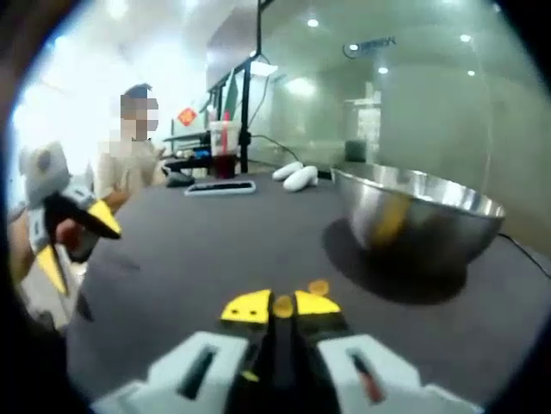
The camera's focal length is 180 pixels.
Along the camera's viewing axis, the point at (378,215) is 10.7 centimetres out.
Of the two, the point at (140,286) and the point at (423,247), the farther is the point at (140,286).
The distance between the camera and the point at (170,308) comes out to 10.5 centimetres.
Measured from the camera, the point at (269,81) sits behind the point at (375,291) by 90.2 centimetres.
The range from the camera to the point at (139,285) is 11.8 centimetres.
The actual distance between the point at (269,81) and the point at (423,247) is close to 132.3 centimetres.
